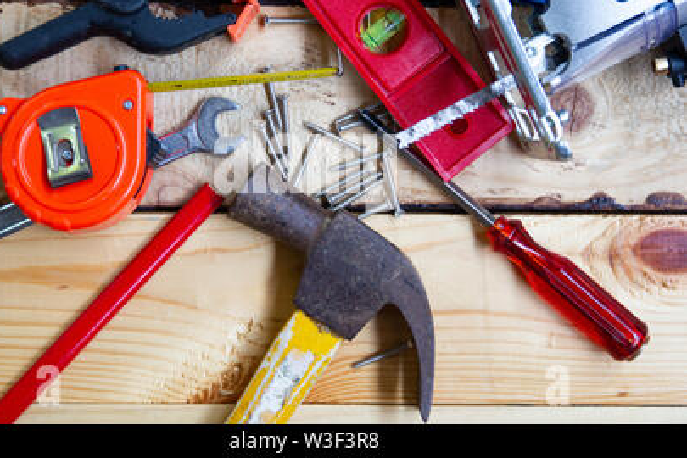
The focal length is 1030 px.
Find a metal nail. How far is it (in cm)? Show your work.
Pixel: (275, 139)
Opposite edges: (267, 111), (287, 177)
Apparent span = √((287 − 267)² + (177 − 111)²) = 69 px
Actual span ≈ 3.4 cm
Distance from the camera = focal length × actual span / apparent span = 1030 × 3.4 / 69 = 50.8 cm
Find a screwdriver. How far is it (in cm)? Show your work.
Pixel: (545, 270)
Opposite edges: (358, 111), (640, 348)
Apparent span = √((640 − 358)² + (348 − 111)²) = 368 px
Actual span ≈ 17.3 cm
Distance from the camera = focal length × actual span / apparent span = 1030 × 17.3 / 368 = 48.4 cm
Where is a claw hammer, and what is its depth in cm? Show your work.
Pixel: (326, 296)
Opposite edges: (289, 418), (312, 201)
Apparent span = √((312 − 289)² + (418 − 201)²) = 218 px
Actual span ≈ 10.0 cm
Distance from the camera = focal length × actual span / apparent span = 1030 × 10.0 / 218 = 47.2 cm
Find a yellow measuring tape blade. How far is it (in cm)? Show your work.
Pixel: (246, 80)
Opposite edges: (150, 87), (336, 72)
Apparent span = √((336 − 150)² + (87 − 72)²) = 187 px
Actual span ≈ 9.1 cm
Distance from the camera = focal length × actual span / apparent span = 1030 × 9.1 / 187 = 50.1 cm
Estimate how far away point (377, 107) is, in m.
0.50
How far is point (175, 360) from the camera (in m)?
0.50
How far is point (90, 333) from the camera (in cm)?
48.6
